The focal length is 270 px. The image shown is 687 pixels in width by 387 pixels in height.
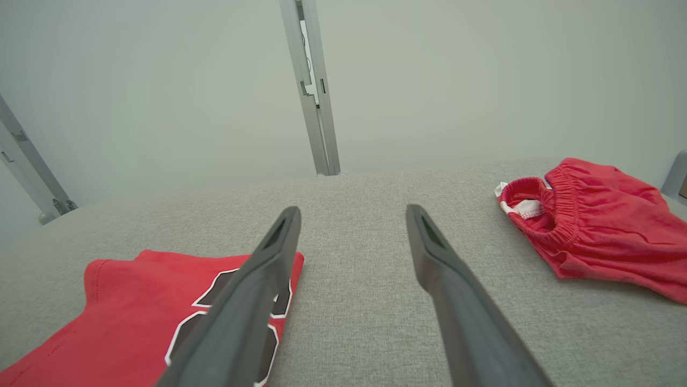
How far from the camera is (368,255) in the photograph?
27.5cm

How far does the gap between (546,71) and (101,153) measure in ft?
4.33

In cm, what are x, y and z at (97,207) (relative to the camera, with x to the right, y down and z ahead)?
(-50.5, 3.3, 52.2)

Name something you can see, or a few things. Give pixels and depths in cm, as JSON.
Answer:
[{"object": "jersey", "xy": [123, 301], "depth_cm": 22.8}]

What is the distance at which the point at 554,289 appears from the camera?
0.707 feet

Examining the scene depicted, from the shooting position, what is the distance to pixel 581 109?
25.21 inches

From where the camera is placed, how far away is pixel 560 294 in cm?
21.1

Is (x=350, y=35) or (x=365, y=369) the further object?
(x=350, y=35)

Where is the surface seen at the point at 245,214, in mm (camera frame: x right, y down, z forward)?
(-144, 34, 382)

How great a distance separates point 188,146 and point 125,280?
2.176ft

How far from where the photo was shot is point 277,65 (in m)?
0.67

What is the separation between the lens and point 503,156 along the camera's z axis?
2.345 ft

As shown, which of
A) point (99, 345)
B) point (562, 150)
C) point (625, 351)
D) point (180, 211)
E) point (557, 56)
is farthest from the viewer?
point (562, 150)

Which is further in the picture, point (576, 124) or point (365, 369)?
point (576, 124)

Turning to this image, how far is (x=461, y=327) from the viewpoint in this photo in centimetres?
6.2

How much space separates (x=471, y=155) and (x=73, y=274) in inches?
32.52

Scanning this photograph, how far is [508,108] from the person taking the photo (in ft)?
2.16
